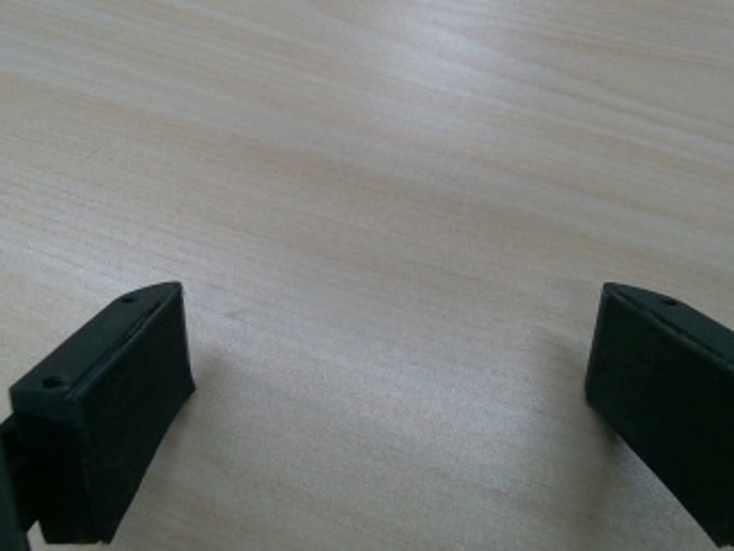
whats closer to the camera the spot at (709, 148) or the spot at (104, 336)
Answer:
spot at (104, 336)
How far off is the spot at (88, 396) from whoever took this picture in cm? No need to be exact. Just the number.
Answer:
6
what is distance of the spot at (533, 338) to the camera
Give it in cm. No need to be exact. Just the number.
Answer:
11
From this vantage point, how far off is the spot at (563, 317) in cm? No need to be exact. Just the number.
Answer:
11
How far off is the spot at (283, 106) from whoever took this picture in cm? No need to be exact. Just the number.
Answer:
14
distance camera the spot at (246, 72)
Give it in cm. No need to be exact. Just the number.
Answer:
14
How far does the spot at (104, 336) sit from the spot at (709, 148) in cm? No need to be exact. Just the number.
Answer:
15
